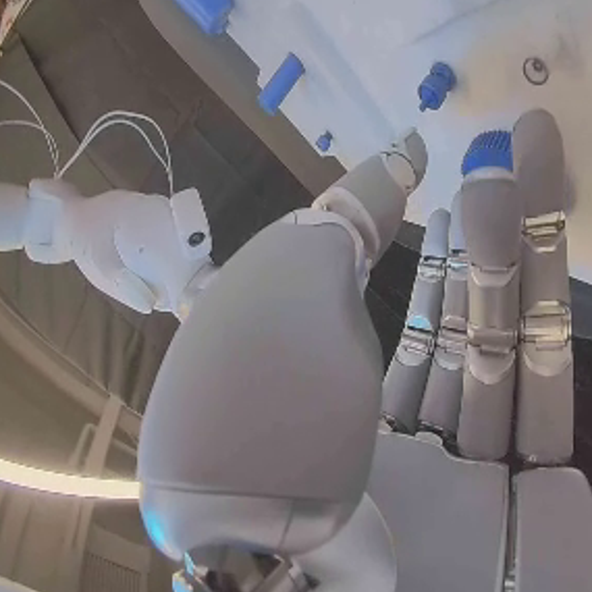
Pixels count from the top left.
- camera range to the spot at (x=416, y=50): 110 mm
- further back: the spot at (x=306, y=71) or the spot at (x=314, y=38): The spot at (x=306, y=71)
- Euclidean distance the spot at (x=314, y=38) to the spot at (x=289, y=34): 23 mm
